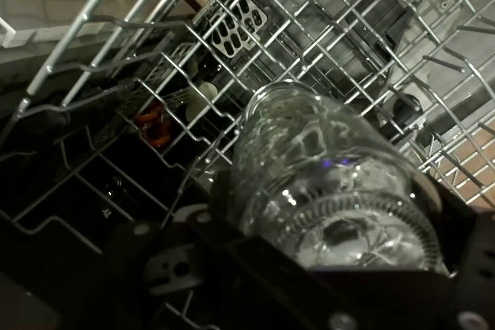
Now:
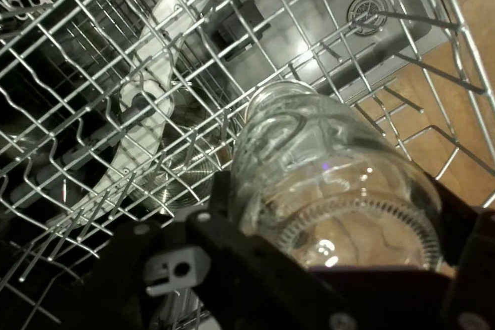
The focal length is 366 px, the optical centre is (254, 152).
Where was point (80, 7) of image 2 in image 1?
[358, 20]
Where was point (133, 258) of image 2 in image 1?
on the gripper
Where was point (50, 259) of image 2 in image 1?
hidden
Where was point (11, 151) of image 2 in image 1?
hidden
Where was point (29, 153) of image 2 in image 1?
hidden
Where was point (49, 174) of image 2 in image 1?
hidden
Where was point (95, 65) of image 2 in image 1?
hidden
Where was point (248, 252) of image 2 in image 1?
on the gripper
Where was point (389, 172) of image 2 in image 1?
moved
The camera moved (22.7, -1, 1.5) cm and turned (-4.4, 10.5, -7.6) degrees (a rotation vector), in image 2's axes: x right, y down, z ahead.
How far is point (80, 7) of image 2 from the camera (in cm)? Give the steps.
Match in image 1: (358, 20)
Lens distortion: small
Without the rotation = (358, 20) rotated by (4.4, -10.5, 7.6) degrees = (308, 4)
Shift in x = 308 - 80 = 228 px
Pixels from centre = 308 - 254 = 54 px
Depth = (focal length · move right - pixels from centre · move ahead) / shift = (366 · 22.7 - 54 · 1.5) / 228 = (8308.2 - 81) / 228 = 8227.2 / 228 = 36.1 cm
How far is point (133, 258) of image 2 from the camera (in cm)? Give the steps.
Match in image 1: it moves with the camera, so can't triangulate
Depth ≈ 9.7 cm
